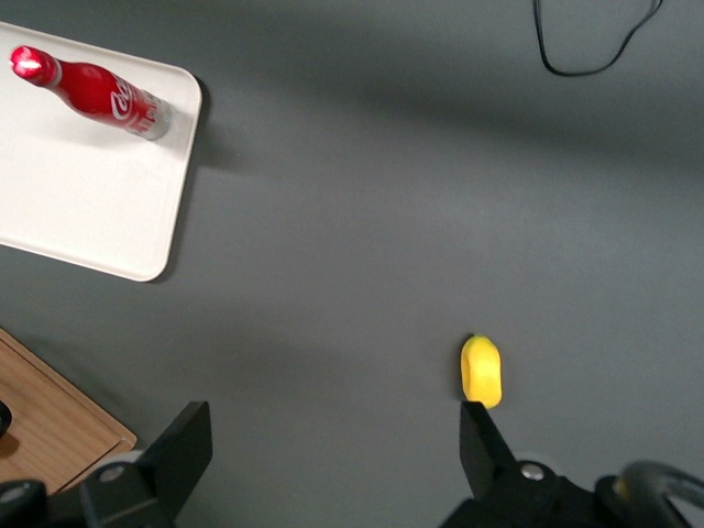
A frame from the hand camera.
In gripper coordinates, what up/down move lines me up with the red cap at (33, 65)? 18.9 centimetres up
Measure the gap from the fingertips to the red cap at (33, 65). 38.0 centimetres
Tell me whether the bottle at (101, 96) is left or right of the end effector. left
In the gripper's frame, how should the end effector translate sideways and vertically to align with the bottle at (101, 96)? 23.6 centimetres left, 18.1 centimetres up
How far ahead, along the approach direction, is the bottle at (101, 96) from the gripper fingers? 27.1 centimetres
